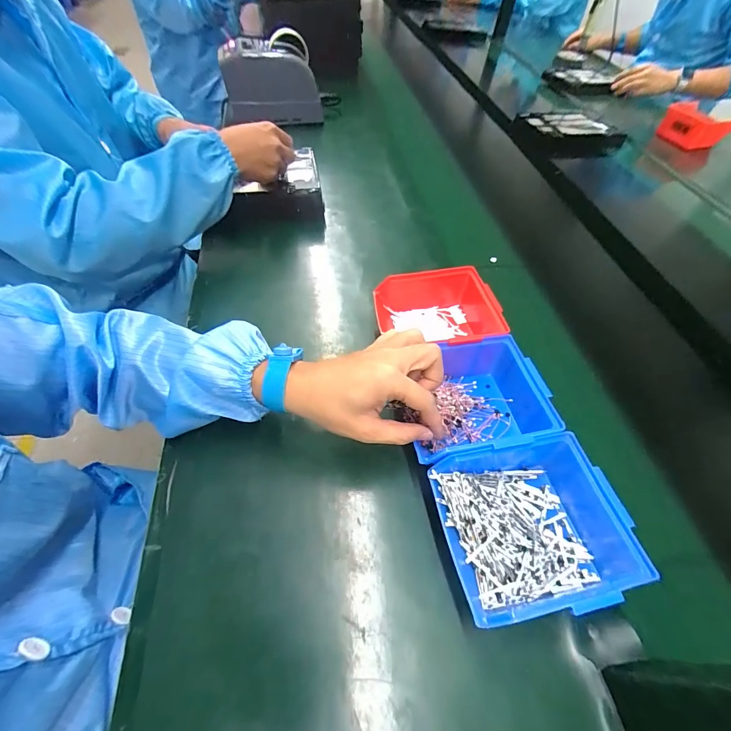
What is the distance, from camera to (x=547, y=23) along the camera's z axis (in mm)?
1709

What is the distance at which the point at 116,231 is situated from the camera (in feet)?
1.37

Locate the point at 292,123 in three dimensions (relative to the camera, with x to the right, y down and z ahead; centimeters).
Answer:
(-17.1, -56.7, 84.5)

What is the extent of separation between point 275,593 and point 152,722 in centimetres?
10.4

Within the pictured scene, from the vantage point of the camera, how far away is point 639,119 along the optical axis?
1182mm

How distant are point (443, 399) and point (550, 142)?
3.057 ft

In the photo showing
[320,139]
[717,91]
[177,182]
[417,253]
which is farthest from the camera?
[717,91]

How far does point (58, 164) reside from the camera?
39.1cm

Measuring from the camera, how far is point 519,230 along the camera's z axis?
124.0 cm

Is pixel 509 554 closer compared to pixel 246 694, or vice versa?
pixel 246 694

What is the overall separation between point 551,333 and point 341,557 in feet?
1.53

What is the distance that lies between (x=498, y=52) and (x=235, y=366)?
183.3 centimetres

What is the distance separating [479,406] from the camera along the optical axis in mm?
400

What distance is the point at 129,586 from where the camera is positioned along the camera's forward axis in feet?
1.20

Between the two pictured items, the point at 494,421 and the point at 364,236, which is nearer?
the point at 494,421

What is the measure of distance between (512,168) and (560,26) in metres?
1.31

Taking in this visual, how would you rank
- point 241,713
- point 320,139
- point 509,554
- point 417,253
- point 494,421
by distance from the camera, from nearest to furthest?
point 241,713 < point 509,554 < point 494,421 < point 417,253 < point 320,139

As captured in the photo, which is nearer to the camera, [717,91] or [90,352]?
[90,352]

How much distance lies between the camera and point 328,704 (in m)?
0.26

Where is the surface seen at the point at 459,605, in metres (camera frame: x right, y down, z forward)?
(0.080, 0.204, 0.305)

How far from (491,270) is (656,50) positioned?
4.312 feet

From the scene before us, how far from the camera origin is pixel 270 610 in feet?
0.95

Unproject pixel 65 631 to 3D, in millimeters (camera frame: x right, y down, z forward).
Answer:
(-233, 206, 279)
